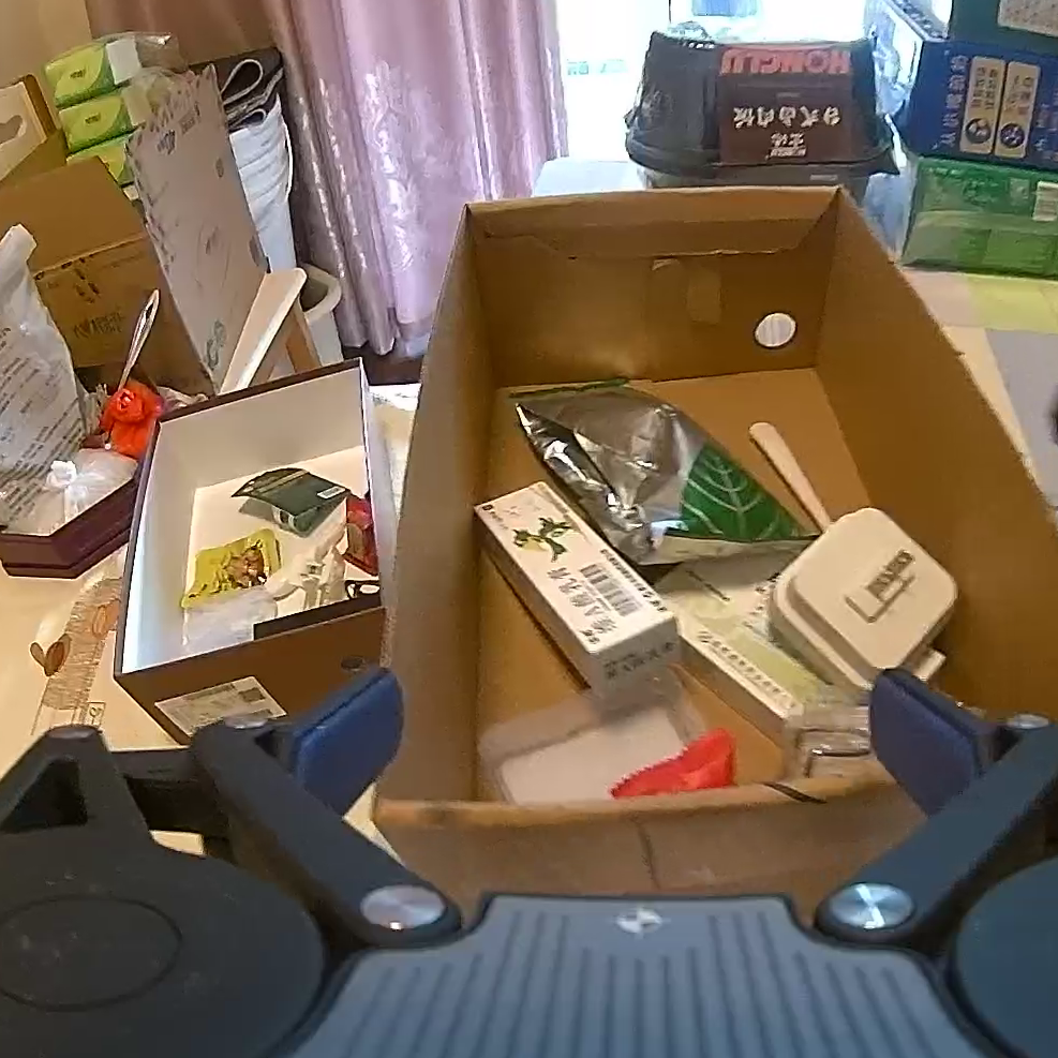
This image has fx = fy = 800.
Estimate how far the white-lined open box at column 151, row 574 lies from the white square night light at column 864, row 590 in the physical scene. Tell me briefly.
Close to 641 mm.

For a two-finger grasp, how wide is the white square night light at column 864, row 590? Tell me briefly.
Somewhere near 65 mm.

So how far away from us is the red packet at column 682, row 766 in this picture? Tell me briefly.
Estimated at 273 mm.

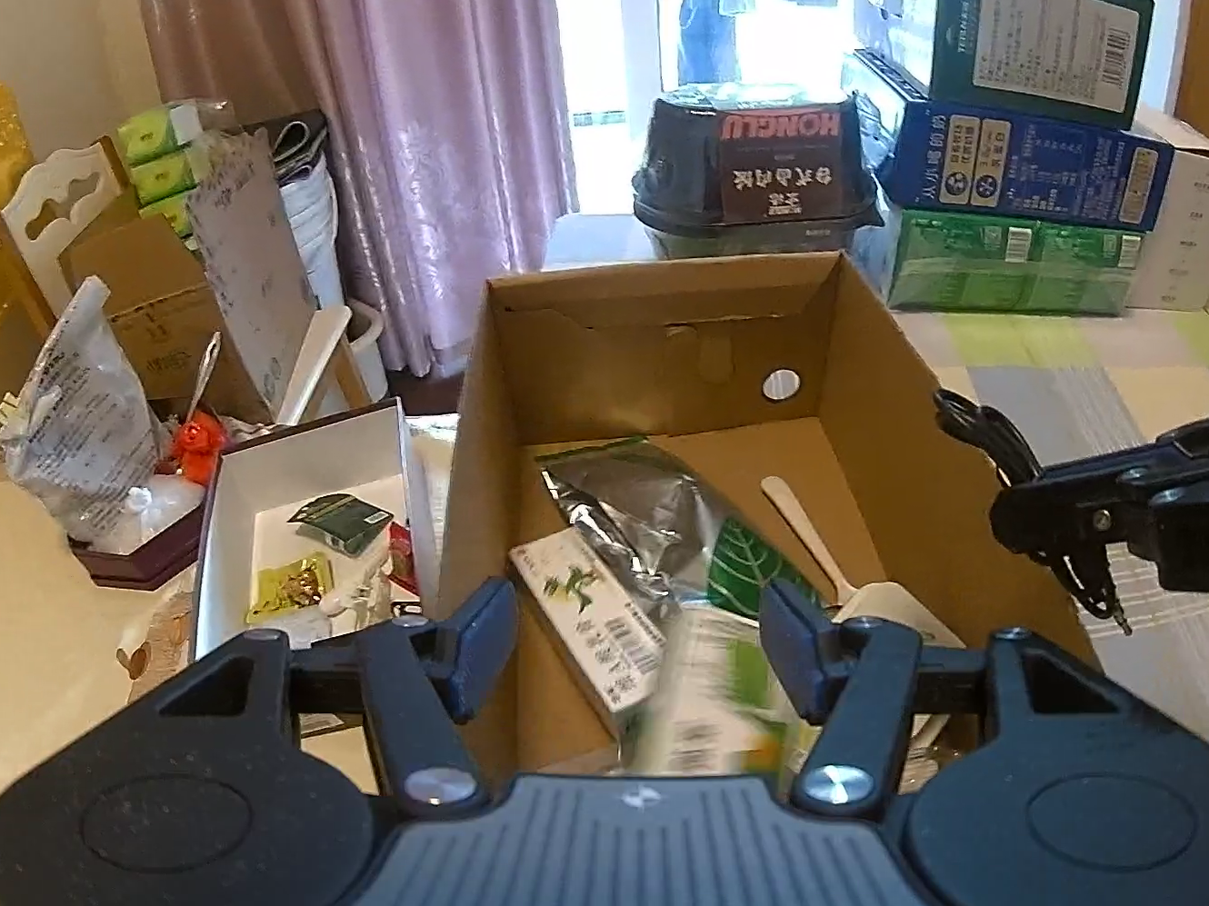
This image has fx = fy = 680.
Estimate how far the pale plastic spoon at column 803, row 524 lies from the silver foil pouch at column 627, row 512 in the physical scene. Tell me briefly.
Close to 107 mm.

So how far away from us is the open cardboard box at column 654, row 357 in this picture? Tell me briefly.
Estimated at 410 mm.

